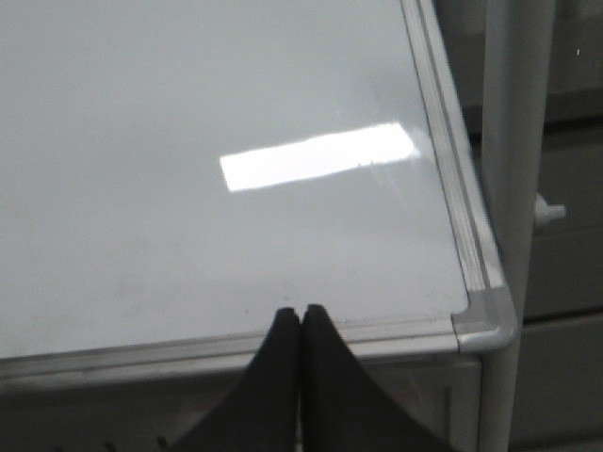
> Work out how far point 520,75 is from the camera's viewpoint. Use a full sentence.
Point 520,75 lies at roughly 206 mm from the camera.
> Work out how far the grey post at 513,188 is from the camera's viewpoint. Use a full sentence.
The grey post at 513,188 lies at roughly 234 mm from the camera.
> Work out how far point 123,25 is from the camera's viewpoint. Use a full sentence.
Point 123,25 lies at roughly 325 mm from the camera.
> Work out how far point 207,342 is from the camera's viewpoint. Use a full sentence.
Point 207,342 lies at roughly 248 mm from the camera.
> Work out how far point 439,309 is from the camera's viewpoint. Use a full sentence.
Point 439,309 lies at roughly 244 mm from the camera.
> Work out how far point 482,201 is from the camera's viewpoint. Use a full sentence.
Point 482,201 lies at roughly 257 mm from the camera.
